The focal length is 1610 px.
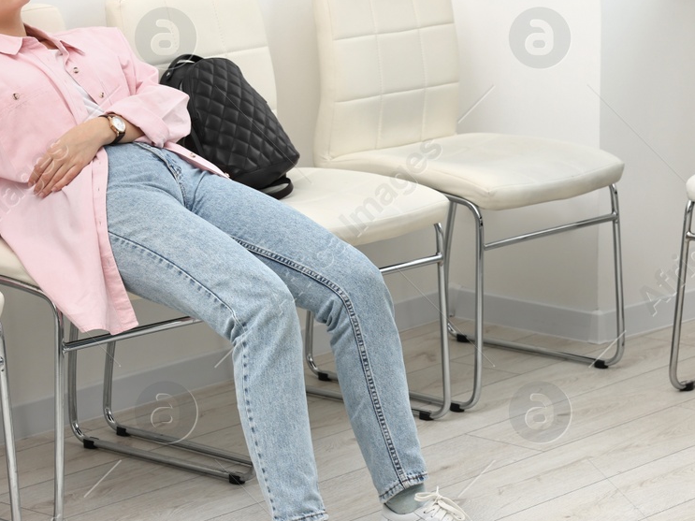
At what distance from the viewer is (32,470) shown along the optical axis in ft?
9.78

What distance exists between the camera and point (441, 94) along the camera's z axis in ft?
11.6

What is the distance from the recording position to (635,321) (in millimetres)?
3796

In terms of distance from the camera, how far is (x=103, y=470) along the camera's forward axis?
9.76ft

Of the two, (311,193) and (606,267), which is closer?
(311,193)

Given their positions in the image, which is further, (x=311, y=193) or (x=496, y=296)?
(x=496, y=296)

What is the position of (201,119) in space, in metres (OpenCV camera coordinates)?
(-0.26, -0.25, 2.84)

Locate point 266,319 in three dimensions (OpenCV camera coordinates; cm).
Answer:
(-12, 9, 240)

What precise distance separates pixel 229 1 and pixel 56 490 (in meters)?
1.07

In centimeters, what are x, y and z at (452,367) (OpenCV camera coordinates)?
(23, 24, 358)

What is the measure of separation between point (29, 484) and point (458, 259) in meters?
1.39

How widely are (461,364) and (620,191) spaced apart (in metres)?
0.55

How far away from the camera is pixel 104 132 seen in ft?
8.67

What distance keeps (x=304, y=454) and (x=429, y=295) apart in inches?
60.4

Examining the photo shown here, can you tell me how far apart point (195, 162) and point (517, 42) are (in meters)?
1.25

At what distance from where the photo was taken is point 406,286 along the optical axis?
3.86 meters

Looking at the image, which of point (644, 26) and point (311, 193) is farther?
point (644, 26)

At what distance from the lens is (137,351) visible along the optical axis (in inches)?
131

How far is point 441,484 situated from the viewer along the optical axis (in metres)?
2.84

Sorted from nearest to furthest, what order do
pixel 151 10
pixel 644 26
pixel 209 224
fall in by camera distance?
pixel 209 224 < pixel 151 10 < pixel 644 26

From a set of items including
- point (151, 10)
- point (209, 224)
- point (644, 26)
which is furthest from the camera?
point (644, 26)

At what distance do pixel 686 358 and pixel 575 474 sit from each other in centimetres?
81

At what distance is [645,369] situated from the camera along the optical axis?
352 cm
